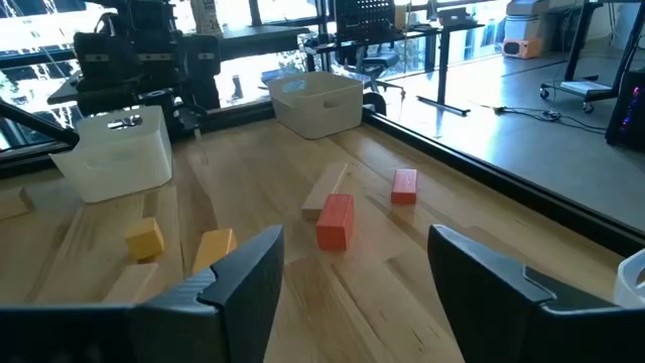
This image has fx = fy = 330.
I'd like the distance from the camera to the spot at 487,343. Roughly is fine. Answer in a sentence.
From the viewpoint of this photo, the spot at 487,343 is 74mm away.

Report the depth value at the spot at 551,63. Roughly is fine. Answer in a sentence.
The distance from the camera to the spot at 551,63 is 4701mm.

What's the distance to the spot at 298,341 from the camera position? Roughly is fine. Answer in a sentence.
From where the picture was taken, the spot at 298,341 is about 249mm away.

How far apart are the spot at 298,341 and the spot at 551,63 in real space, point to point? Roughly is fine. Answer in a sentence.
The vector from the spot at 298,341 to the spot at 551,63 has a length of 5820mm.

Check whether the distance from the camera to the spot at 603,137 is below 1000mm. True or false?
False

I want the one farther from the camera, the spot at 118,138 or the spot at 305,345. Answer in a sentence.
Between the spot at 305,345 and the spot at 118,138, the one that lies farther from the camera is the spot at 118,138.

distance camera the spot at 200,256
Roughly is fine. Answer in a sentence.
From the look of it, the spot at 200,256 is 301mm from the camera.

